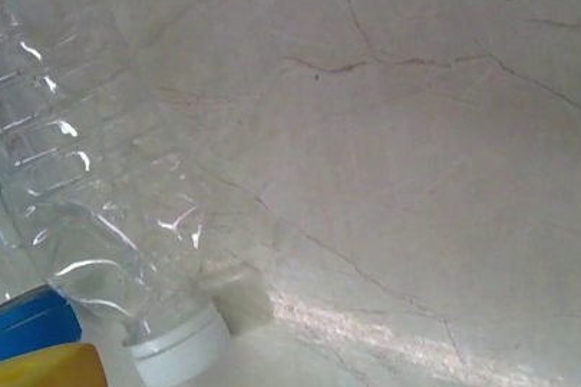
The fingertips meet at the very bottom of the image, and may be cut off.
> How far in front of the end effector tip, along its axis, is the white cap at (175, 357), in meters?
0.067 meters.
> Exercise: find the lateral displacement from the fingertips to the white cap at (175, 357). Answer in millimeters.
63 millimeters to the left.
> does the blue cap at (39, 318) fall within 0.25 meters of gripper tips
Yep.
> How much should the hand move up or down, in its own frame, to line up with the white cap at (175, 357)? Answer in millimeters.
66 millimeters down.
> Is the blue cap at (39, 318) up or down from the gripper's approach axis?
Down.
